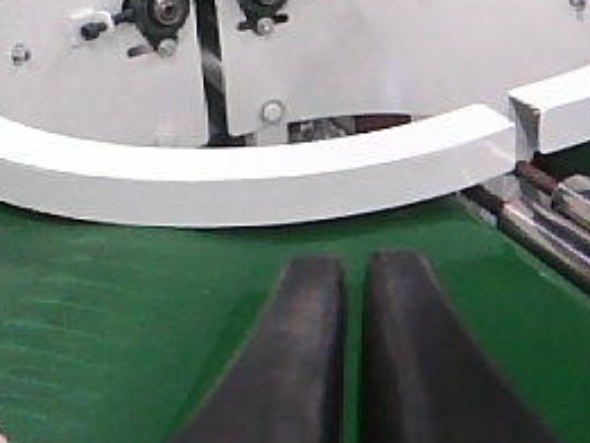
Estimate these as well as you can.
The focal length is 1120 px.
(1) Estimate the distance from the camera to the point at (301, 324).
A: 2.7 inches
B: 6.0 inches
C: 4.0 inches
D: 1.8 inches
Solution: C
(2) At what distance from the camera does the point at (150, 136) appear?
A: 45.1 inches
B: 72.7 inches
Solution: A
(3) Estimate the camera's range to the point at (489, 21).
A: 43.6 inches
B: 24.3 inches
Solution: A
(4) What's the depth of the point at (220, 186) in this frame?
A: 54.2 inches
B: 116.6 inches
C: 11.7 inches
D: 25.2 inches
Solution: D
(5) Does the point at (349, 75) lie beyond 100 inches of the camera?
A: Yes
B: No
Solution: B
